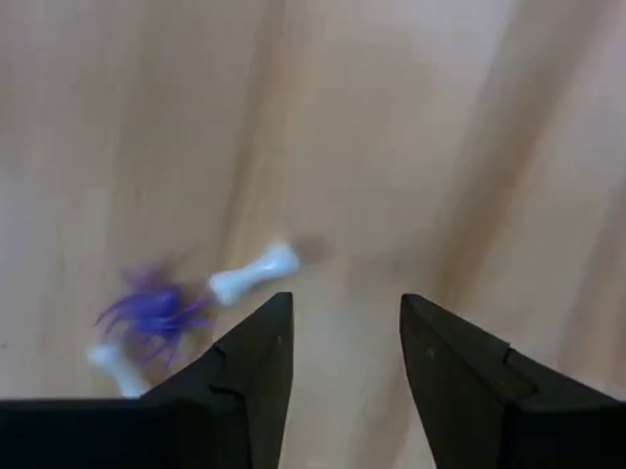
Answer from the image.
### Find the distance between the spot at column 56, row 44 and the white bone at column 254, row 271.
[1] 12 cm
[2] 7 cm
2

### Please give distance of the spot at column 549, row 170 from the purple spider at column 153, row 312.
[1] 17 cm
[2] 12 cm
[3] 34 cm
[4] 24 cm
2

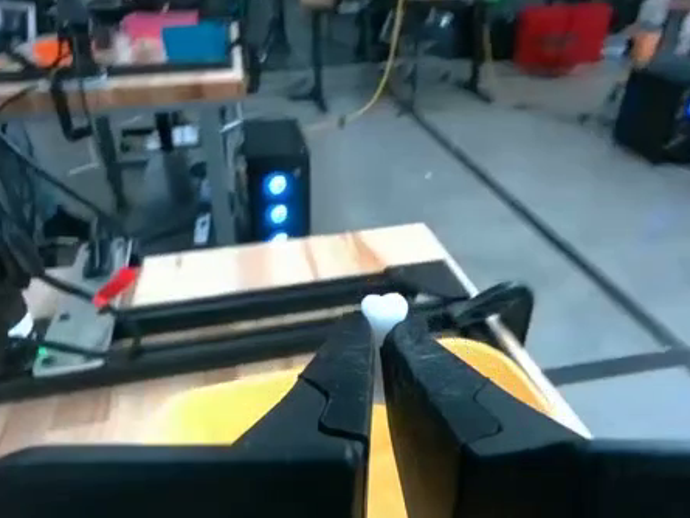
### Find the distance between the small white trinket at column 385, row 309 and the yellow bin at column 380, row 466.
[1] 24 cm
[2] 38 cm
1

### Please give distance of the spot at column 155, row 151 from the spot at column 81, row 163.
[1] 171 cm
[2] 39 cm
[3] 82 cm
2

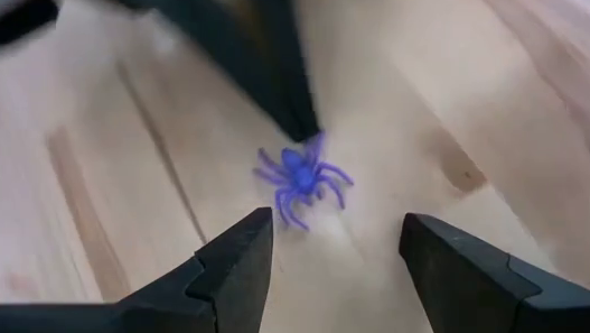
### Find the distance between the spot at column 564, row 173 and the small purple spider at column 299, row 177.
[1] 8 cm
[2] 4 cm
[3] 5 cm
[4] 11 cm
1

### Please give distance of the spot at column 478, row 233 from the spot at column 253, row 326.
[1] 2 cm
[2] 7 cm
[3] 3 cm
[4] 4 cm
2

